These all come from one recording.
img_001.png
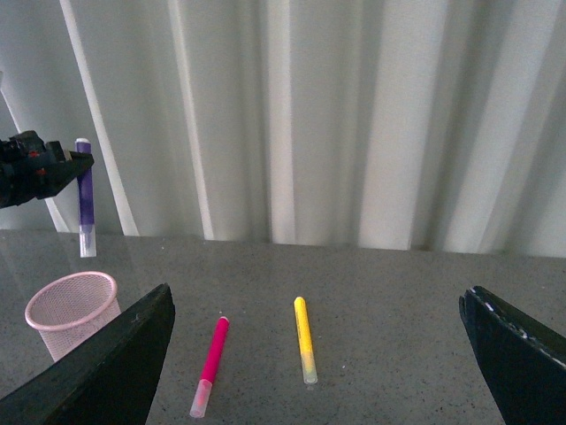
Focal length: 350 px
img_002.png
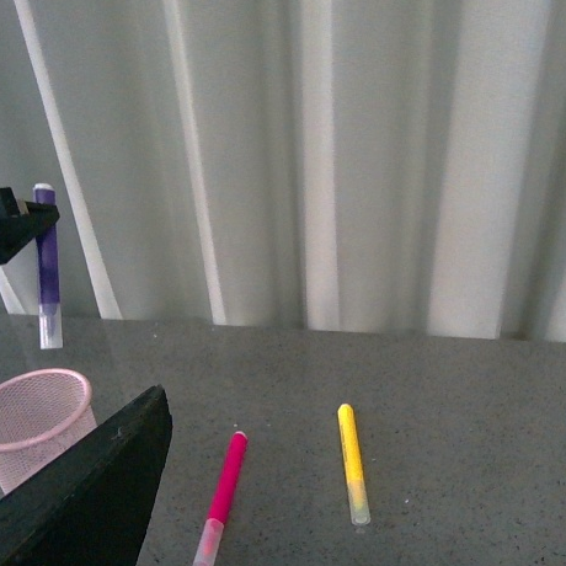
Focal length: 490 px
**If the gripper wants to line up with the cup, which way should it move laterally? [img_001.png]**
left

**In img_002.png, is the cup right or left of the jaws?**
left

